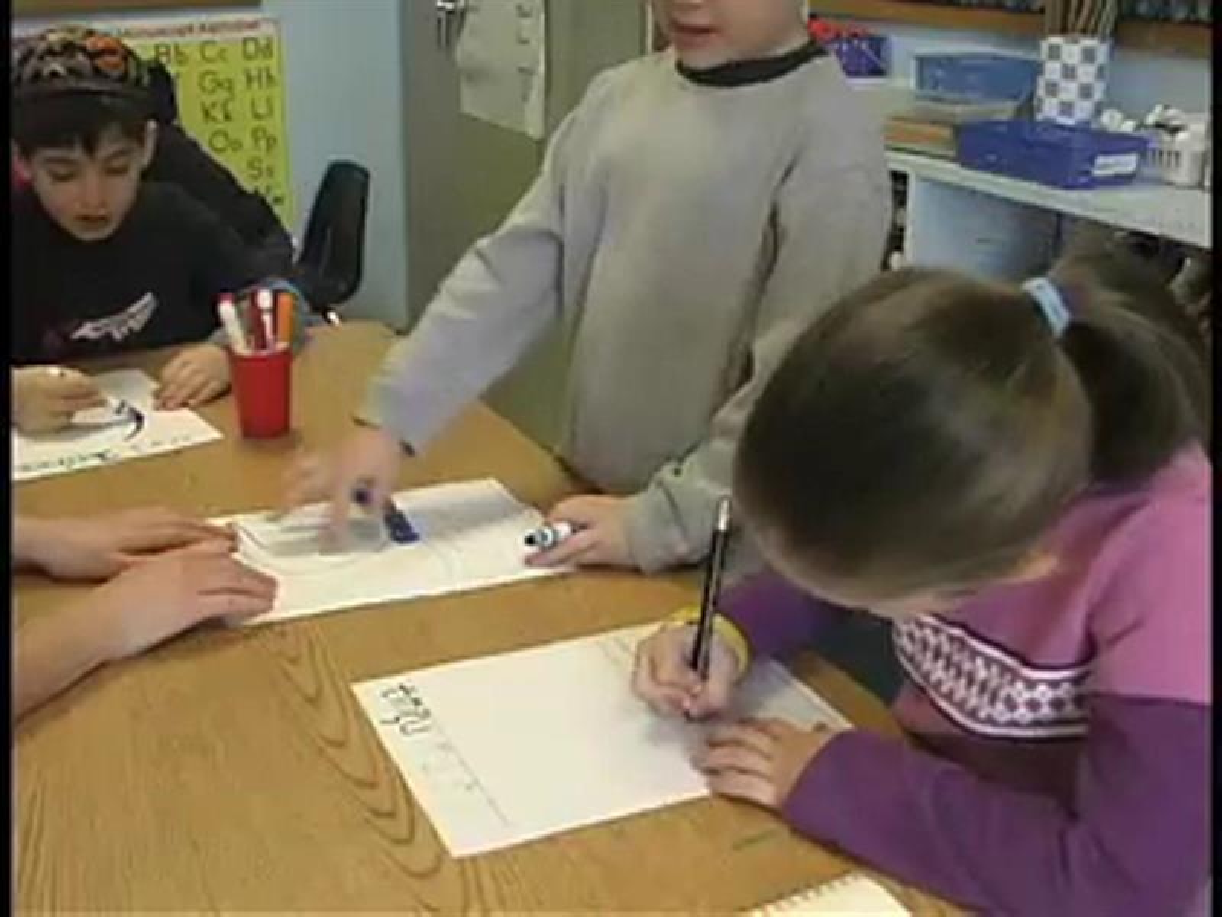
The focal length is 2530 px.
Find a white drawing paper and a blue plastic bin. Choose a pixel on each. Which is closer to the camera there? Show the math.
White drawing paper: at (550, 740), depth ≈ 154.9 cm
Blue plastic bin: at (1051, 153), depth ≈ 250.7 cm
Compare the depths: 154.9 < 250.7
Closer: white drawing paper
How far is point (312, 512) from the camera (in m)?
1.843
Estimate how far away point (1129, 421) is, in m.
1.424
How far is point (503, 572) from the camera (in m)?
1.752
